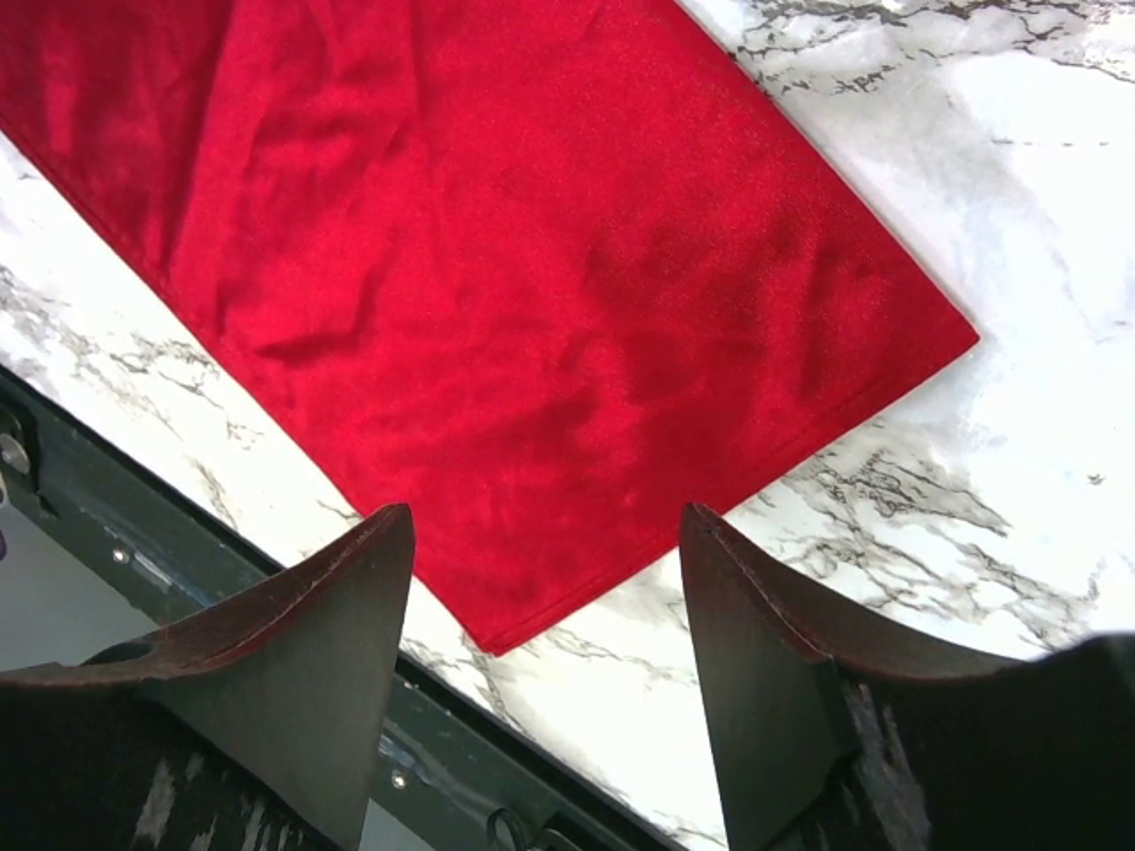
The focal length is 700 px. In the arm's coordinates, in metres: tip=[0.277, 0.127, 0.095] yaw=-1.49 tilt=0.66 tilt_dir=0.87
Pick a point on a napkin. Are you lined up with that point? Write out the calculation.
Napkin: pixel (497, 265)
Going straight down, the gripper lands at: (678, 397)
Gap right in the image ≈ -0.063 m
Gap up in the image ≈ 0.035 m
Image right, in the arm's axes = (cos(yaw), sin(yaw)) = (cos(-1.49), sin(-1.49)) = (0.081, -0.997)
Image up, in the arm's axes = (-sin(yaw), cos(yaw)) = (0.997, 0.081)
Move = gap right × image right + gap up × image up = -0.063 × (0.081, -0.997) + 0.035 × (0.997, 0.081) = (0.030, 0.066) m
New position = tip + move = (0.277, 0.127) + (0.030, 0.066) = (0.307, 0.193) m
Length of the move = √(0.030² + 0.066²) = 0.072 m
Lined up (within 0.02 m)? 0.072 ≥ 0.02, so no
